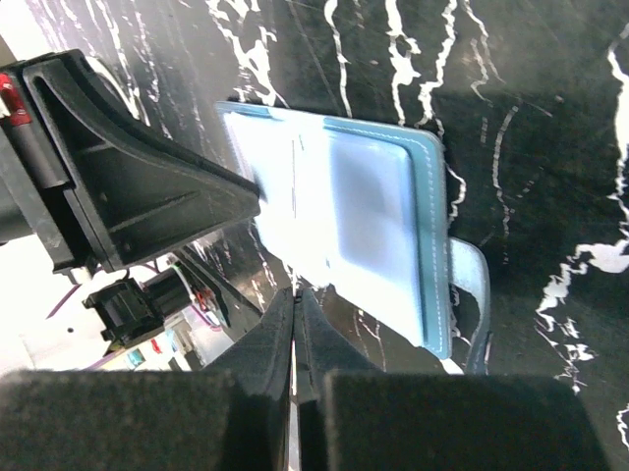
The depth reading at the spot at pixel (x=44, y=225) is 18.6 cm.
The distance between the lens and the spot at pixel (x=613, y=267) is 11.6 cm.
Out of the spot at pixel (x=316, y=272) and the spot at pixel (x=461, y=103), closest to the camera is the spot at pixel (x=461, y=103).
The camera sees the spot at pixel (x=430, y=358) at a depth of 21.2 cm.
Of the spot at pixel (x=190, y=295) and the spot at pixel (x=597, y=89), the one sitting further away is the spot at pixel (x=190, y=295).
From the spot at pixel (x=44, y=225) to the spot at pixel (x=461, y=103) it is 17.8 cm.
